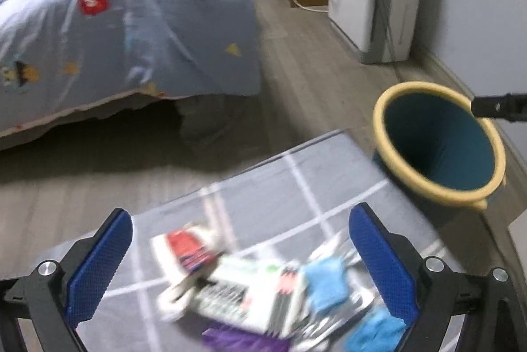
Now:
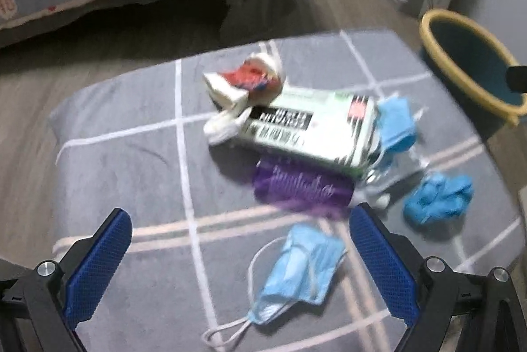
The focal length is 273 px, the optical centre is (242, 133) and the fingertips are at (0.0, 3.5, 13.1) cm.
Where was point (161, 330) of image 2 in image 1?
out of view
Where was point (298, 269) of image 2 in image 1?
out of view
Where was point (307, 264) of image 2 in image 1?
out of view
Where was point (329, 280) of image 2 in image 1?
out of view
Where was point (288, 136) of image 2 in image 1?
[228, 308]
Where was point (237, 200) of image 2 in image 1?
out of view
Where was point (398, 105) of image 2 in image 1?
[330, 268]
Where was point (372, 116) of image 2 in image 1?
[302, 287]
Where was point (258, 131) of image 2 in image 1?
[202, 303]
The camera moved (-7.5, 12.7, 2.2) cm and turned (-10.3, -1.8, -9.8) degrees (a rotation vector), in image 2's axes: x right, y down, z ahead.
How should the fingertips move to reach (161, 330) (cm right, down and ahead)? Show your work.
Same point in image 1: out of view, so can't triangulate
Estimated depth ≈ 17.5 cm
Right of the camera ≈ -6.6 cm
Down from the camera ≈ 16.2 cm
Offset = (right, down, depth) - fingertips = (-6.6, 16.2, 17.5) - (0.0, 3.5, 13.1) = (-6.6, 12.7, 4.4) cm
Between the fingers? no
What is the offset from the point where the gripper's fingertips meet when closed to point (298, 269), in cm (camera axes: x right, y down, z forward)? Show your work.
Same point in image 1: out of view, so can't triangulate
Estimated depth ≈ 17.7 cm
Right of the camera ≈ 4.0 cm
Down from the camera ≈ 9.8 cm
Offset = (right, down, depth) - fingertips = (4.0, 9.8, 17.7) - (0.0, 3.5, 13.1) = (4.0, 6.3, 4.6) cm
Between the fingers? no
